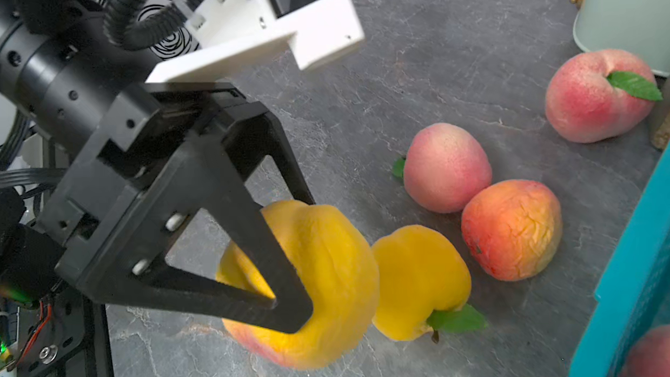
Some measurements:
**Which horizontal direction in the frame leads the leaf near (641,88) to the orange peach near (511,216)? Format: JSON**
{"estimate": "left"}

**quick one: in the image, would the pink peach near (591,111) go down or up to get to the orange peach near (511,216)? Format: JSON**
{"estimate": "down"}

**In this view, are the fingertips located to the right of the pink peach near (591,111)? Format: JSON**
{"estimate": false}

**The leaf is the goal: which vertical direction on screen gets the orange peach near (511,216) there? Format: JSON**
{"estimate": "up"}

